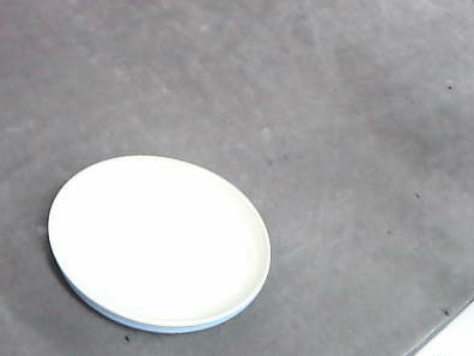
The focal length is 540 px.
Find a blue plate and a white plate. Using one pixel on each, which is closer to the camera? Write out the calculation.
Blue plate: pixel (120, 315), depth: about 45.9 cm
White plate: pixel (159, 240), depth: about 52.0 cm
Comparison: 45.9 < 52.0
Closer to the camera: blue plate
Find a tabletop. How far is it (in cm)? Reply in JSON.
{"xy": [377, 140], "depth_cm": 70.1}
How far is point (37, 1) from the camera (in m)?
0.714
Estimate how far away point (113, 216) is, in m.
0.522
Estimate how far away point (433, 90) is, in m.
0.801
